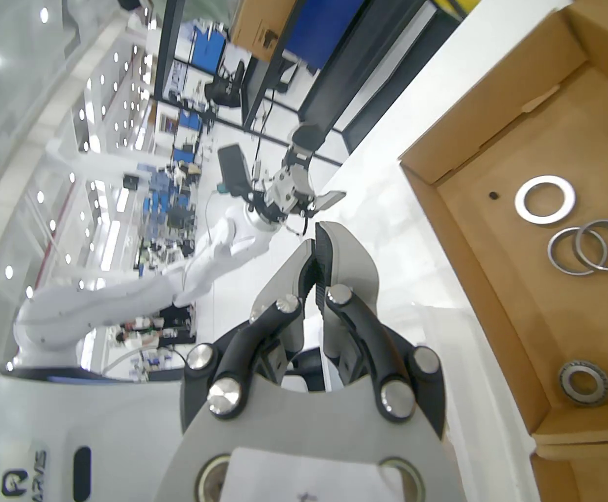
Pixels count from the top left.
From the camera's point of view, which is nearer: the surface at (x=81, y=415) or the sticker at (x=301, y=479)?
sticker at (x=301, y=479)
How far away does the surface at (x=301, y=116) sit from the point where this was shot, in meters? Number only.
1.13
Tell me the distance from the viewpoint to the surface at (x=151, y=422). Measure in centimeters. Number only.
41
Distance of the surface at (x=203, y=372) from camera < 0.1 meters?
Yes.
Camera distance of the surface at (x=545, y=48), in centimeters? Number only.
17
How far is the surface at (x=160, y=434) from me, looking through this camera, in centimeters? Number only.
40
